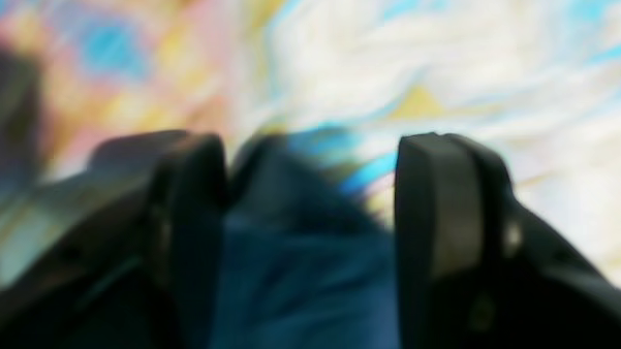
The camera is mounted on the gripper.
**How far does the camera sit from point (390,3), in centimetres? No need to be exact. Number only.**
14

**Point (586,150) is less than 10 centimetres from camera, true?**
Nope.

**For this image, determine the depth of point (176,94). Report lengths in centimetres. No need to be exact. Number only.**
13

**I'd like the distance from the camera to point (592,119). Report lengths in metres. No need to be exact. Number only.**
0.16

